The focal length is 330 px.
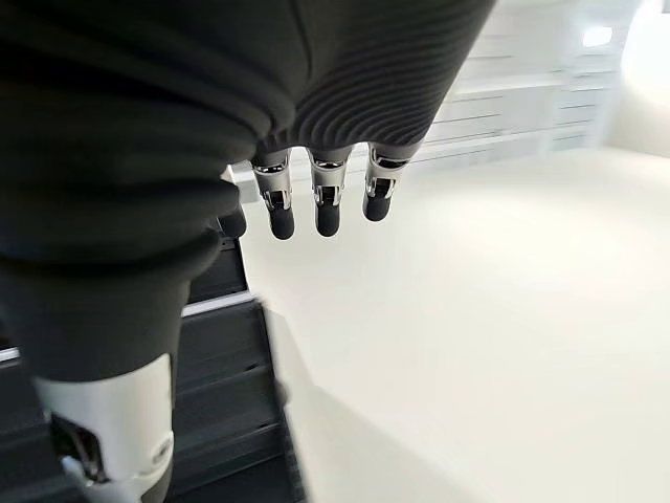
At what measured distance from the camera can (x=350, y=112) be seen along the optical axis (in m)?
0.081

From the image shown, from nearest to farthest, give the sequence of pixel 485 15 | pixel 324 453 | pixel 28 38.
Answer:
1. pixel 28 38
2. pixel 485 15
3. pixel 324 453

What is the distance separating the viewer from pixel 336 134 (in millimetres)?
89

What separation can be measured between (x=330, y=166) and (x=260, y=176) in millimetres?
31

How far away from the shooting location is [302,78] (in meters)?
0.060

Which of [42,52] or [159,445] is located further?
[159,445]

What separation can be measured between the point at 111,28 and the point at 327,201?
0.139 metres

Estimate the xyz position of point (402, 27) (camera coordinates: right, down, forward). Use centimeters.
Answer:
(1.5, -4.3, 5.9)

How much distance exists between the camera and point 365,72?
6.8 centimetres

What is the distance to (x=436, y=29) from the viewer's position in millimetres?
60

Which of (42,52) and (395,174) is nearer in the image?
(42,52)

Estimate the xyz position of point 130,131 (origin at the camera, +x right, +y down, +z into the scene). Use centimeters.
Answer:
(-2.5, -1.8, 4.5)

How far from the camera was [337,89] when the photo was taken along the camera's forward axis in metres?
0.072

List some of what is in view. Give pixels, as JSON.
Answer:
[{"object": "pale table", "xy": [503, 346]}]

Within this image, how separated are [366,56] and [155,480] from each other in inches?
3.65

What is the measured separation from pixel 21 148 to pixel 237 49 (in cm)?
3.1

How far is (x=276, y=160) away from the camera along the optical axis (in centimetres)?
12.8

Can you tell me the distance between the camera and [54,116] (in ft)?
0.135
